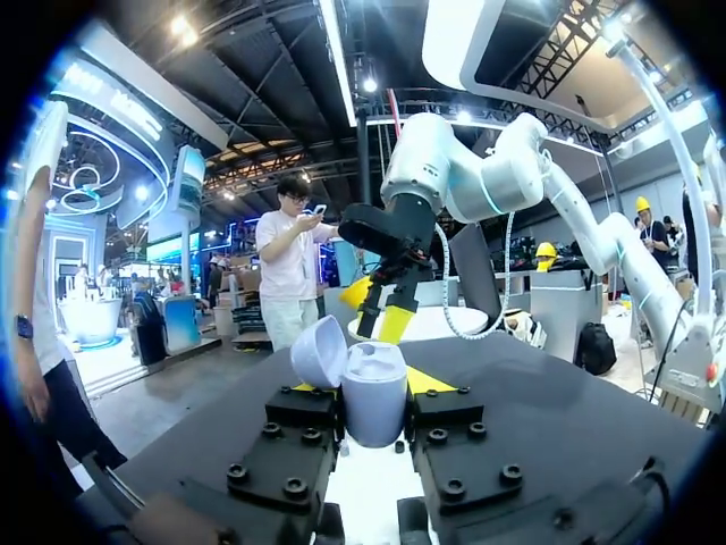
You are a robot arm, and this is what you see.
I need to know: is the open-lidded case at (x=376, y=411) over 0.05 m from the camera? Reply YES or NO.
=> YES
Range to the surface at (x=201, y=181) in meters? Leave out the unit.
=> 2.68
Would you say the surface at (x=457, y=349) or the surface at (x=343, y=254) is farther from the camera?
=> surface at (x=343, y=254)
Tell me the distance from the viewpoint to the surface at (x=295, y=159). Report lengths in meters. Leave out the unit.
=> 5.27
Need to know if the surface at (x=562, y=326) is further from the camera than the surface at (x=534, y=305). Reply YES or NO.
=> NO
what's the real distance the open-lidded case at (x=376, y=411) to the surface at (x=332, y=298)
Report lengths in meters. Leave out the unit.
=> 1.37
